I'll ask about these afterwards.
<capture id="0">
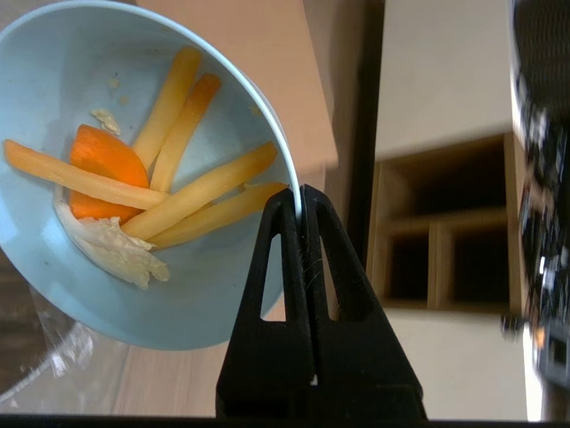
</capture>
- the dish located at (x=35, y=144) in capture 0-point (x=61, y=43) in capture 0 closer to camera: Point (x=61, y=43) in capture 0
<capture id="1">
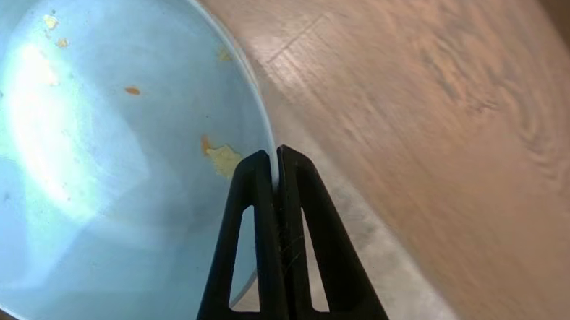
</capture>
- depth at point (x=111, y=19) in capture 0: 11 cm
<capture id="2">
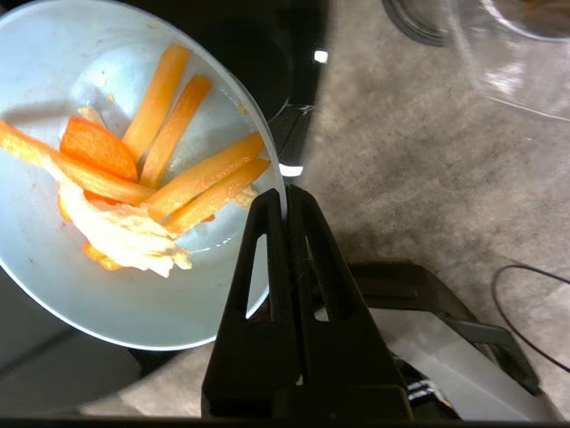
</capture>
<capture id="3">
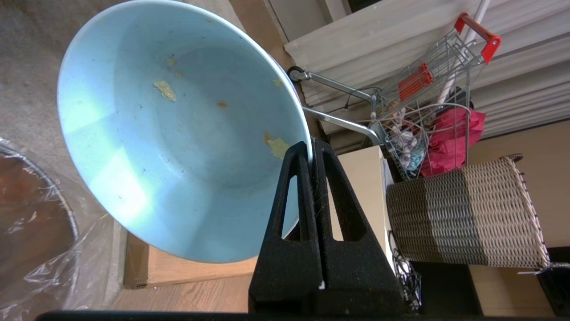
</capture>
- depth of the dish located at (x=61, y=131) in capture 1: 15 cm
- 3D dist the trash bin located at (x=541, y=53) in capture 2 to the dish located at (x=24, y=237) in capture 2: 44 cm
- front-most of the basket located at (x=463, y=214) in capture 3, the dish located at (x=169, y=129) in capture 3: The dish
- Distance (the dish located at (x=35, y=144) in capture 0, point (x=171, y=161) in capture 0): 5 cm
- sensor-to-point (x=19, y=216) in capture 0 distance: 14 cm
